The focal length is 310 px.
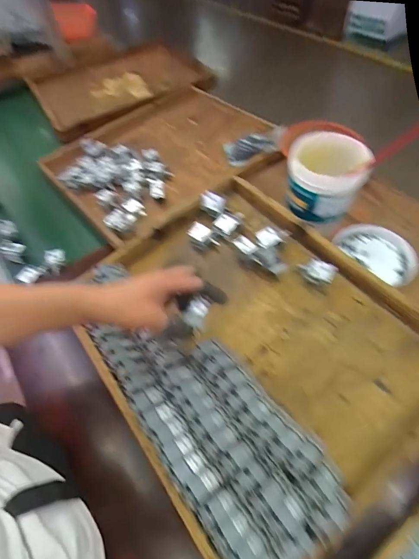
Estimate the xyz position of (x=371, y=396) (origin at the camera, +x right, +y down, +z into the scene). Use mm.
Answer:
(209, 151, 395)

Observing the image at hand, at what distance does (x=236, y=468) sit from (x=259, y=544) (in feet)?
0.25

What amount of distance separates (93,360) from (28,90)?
75.9 cm

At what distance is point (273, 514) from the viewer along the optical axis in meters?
0.32

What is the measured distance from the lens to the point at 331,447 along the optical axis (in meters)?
0.38

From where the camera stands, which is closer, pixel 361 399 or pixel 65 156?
pixel 361 399

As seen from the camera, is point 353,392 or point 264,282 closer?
point 353,392

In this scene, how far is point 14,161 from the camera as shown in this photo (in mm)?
983

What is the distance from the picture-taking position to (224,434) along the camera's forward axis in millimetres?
367

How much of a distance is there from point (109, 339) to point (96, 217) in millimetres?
307

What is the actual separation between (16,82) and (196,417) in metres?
0.89

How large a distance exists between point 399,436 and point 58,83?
972 millimetres

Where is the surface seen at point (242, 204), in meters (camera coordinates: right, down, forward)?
(0.060, -0.139, 0.568)

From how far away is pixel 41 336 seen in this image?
0.49 meters

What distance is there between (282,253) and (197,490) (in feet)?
1.12

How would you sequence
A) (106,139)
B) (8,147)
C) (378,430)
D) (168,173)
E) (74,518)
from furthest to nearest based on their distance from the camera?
(8,147) > (106,139) > (168,173) > (378,430) > (74,518)

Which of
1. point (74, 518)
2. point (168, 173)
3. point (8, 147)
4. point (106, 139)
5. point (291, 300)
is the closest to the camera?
point (74, 518)

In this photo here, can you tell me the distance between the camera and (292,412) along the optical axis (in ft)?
1.35

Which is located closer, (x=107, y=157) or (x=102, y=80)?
(x=107, y=157)

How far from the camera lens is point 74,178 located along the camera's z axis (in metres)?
0.69

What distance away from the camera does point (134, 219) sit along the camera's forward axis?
0.60 meters

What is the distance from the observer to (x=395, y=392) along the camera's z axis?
389 millimetres

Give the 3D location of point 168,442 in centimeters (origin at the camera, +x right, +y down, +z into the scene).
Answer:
(-4.9, 19.6, 37.0)
